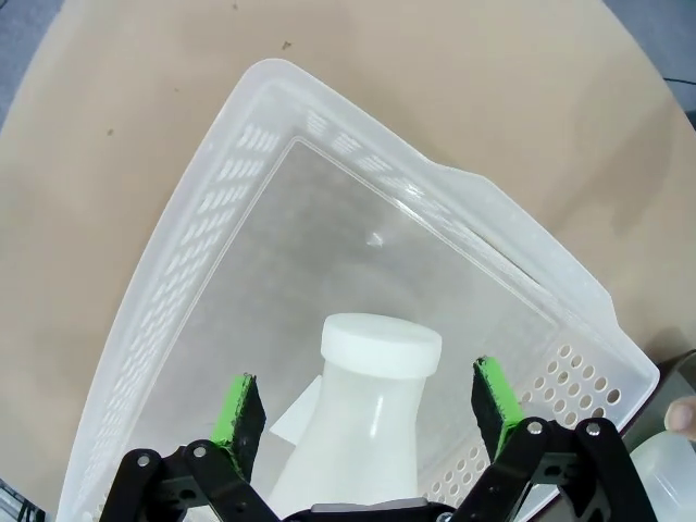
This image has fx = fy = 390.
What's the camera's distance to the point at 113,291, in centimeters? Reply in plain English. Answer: Along the camera's viewing axis, the point at 113,291 is 18.5 centimetres out.
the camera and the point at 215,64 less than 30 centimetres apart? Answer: yes
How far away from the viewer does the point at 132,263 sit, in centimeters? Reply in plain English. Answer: The distance from the camera to the point at 132,263 is 18.1 centimetres.
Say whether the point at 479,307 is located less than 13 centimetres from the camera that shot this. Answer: no
